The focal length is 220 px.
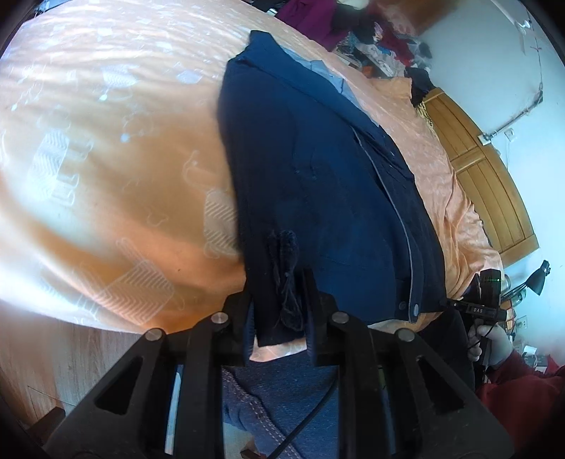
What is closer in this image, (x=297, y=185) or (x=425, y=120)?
(x=297, y=185)

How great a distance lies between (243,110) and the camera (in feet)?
0.577

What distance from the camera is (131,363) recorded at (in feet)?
0.164

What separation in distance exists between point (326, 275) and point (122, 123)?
7.19 inches

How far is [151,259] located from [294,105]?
0.227m

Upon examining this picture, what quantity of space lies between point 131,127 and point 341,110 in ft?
1.004

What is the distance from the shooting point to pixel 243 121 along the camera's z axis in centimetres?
16.8

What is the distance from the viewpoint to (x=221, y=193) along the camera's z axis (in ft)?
0.432

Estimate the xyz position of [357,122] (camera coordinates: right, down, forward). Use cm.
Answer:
(12.7, -17.9, 32.1)

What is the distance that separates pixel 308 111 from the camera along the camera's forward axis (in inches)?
9.52

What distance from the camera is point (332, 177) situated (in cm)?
20.0

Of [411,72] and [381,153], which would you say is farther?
[411,72]

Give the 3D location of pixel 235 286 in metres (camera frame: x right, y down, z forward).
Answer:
(-0.025, 0.031, 0.114)

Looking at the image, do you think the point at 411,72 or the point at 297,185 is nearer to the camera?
the point at 297,185

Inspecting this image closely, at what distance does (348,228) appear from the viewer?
0.178m

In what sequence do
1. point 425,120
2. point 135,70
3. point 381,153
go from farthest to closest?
1. point 425,120
2. point 381,153
3. point 135,70

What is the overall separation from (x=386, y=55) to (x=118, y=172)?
1888 millimetres

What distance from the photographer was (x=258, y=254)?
121mm

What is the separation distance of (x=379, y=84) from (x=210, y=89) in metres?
1.466

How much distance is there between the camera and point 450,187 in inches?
30.51

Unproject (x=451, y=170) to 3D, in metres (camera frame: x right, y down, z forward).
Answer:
(0.896, -0.305, 0.864)

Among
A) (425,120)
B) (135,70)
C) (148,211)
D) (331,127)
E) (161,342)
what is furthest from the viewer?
(425,120)

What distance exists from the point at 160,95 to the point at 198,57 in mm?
125
